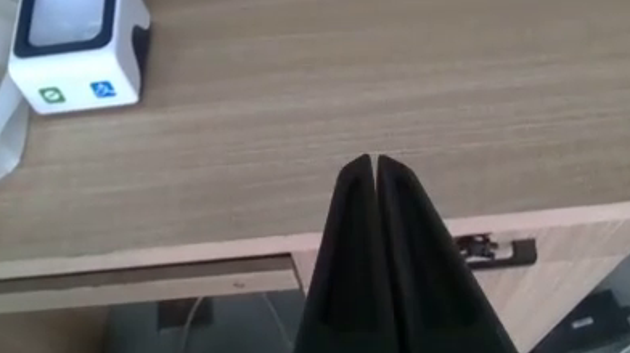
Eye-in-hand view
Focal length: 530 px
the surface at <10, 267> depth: 39.3cm
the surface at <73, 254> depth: 38.3cm
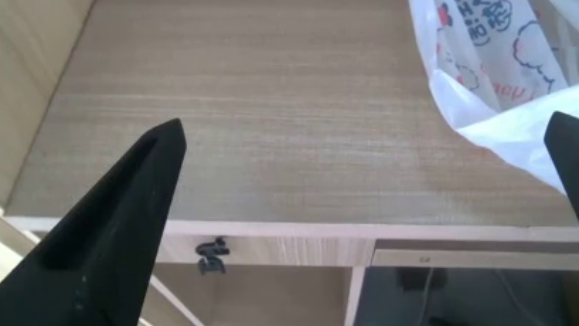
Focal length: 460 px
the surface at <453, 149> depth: 40.3cm
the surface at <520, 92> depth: 41.8cm
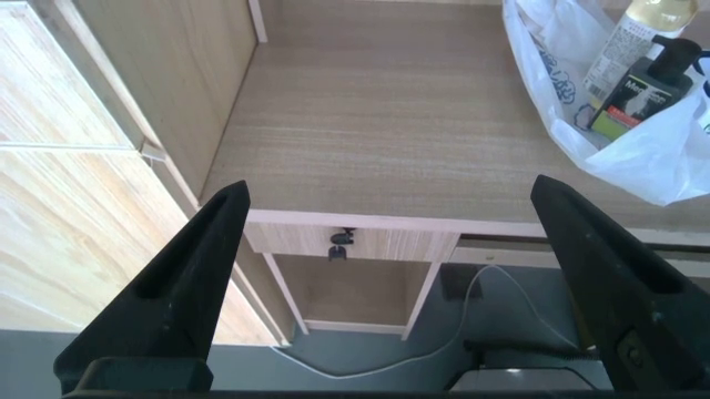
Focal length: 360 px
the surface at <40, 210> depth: 40.9cm
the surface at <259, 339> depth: 86.7cm
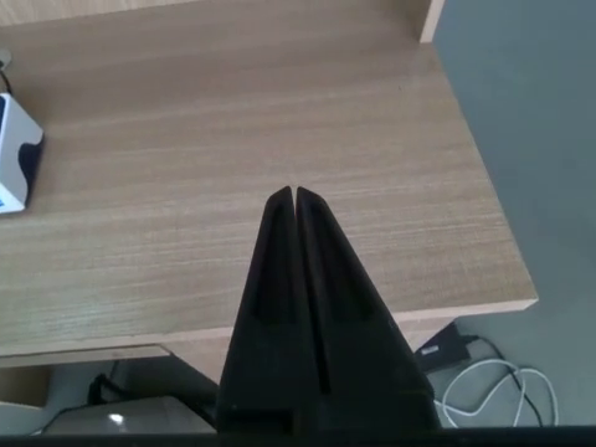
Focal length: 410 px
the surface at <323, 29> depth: 49.8cm
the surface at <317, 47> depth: 48.1cm
